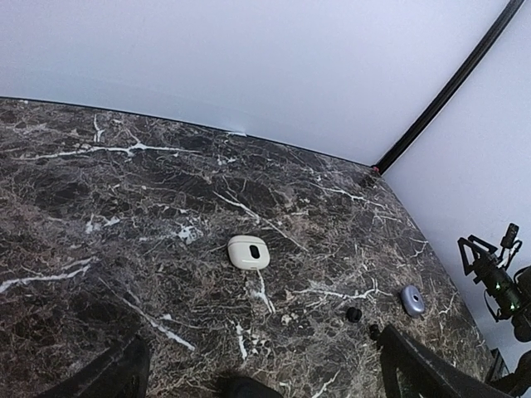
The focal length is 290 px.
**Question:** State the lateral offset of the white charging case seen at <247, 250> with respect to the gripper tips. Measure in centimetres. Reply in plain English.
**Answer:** Measured left/right from the fingertips, the white charging case seen at <247, 250> sits 1.7 centimetres left.

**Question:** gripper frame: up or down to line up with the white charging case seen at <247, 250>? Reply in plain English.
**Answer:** In the gripper's own frame, the vertical direction toward the white charging case seen at <247, 250> is down.

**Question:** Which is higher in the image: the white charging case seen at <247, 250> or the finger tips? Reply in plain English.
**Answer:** The white charging case seen at <247, 250> is higher in the image.

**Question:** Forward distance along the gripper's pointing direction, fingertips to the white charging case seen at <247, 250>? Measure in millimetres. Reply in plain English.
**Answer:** In the gripper's forward direction, the gap from the tips to the white charging case seen at <247, 250> measures 221 millimetres.

